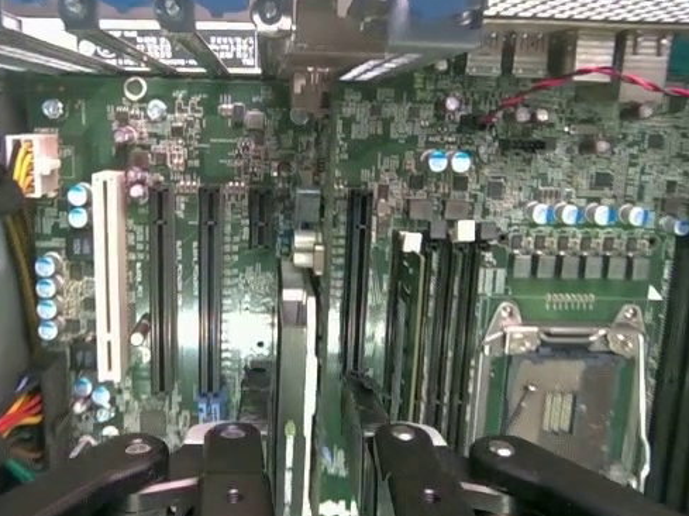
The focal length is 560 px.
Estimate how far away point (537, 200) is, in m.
0.233
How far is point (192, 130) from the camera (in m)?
0.225
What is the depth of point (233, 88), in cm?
22.3
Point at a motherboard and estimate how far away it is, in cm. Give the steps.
Location: (431, 241)
Edges: (39, 313), (671, 286)
Apparent size = sqrt((671 - 39)^2 + (313 - 286)^2) = 633 px
Actual size ≈ 27.1 cm
Depth = focal length * actual size / apparent size = 560 * 27.1 / 633 = 24.0 cm
